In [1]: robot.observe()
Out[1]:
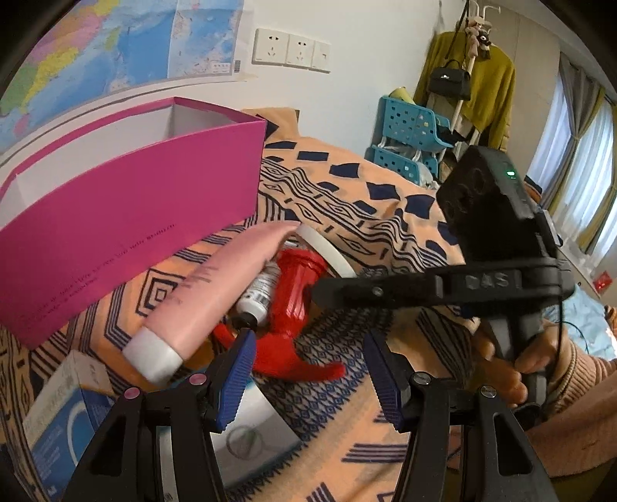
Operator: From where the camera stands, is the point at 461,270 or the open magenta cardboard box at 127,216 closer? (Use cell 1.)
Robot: point at 461,270
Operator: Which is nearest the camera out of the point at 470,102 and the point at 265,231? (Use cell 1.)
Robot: point at 265,231
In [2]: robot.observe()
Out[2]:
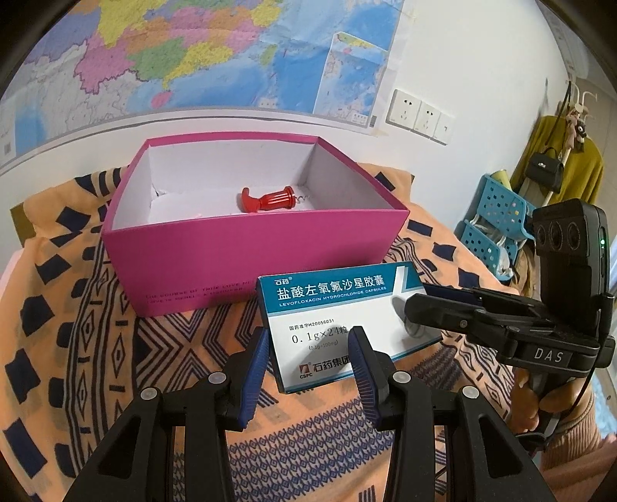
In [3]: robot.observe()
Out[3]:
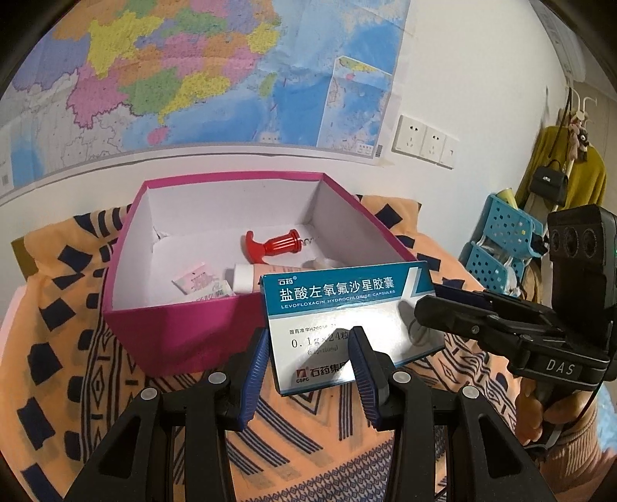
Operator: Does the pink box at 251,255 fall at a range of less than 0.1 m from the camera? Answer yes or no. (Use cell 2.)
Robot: no
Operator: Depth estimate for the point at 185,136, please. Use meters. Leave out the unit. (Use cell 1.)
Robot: 0.130
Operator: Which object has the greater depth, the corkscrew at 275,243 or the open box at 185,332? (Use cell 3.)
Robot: corkscrew
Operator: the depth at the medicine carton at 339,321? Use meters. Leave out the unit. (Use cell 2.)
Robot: 0.130
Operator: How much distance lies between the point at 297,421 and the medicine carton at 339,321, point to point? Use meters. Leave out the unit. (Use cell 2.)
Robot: 0.098
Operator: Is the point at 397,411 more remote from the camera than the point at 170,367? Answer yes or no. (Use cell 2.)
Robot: no
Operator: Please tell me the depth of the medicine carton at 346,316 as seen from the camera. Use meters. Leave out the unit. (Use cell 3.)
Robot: 0.129
